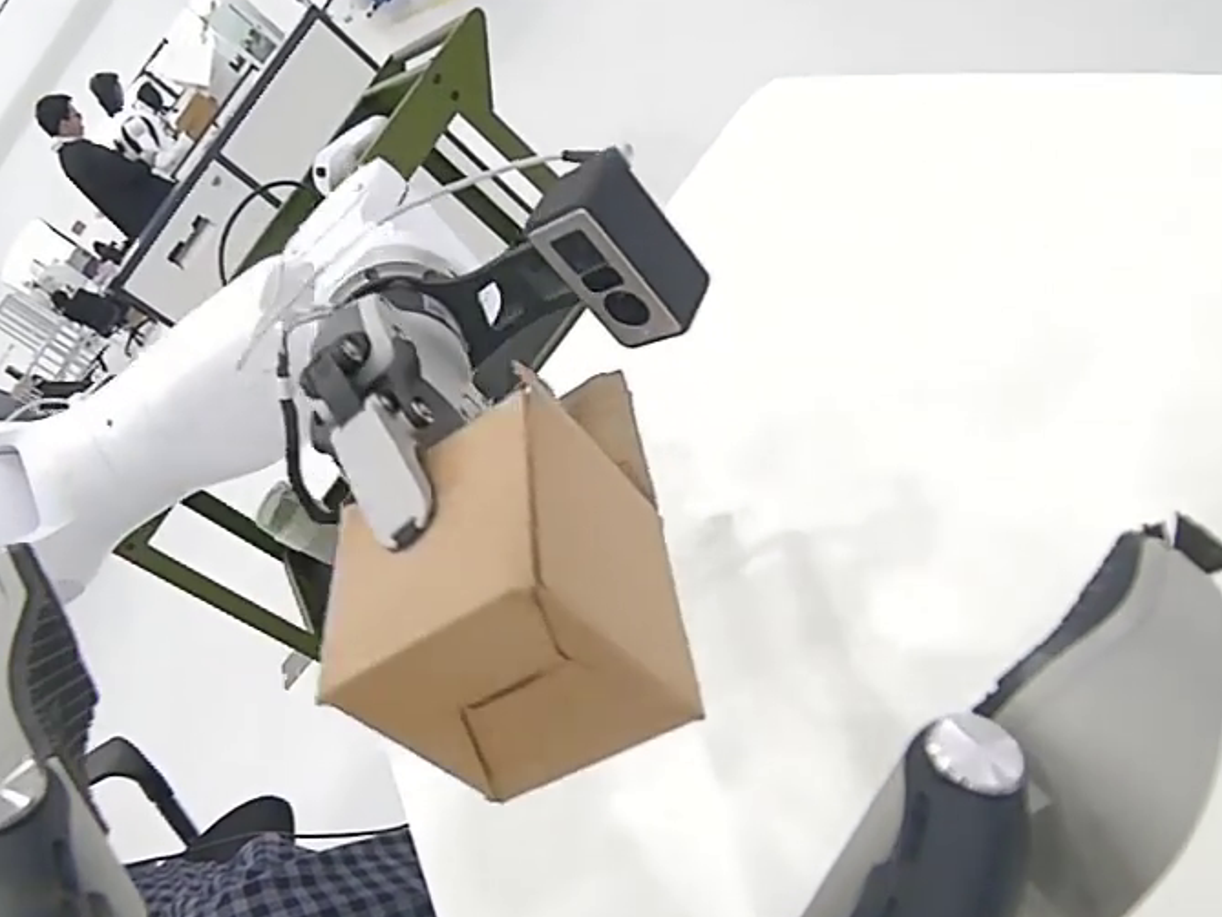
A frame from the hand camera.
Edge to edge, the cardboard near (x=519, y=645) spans 11cm.
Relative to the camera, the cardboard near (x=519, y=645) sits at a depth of 24cm.
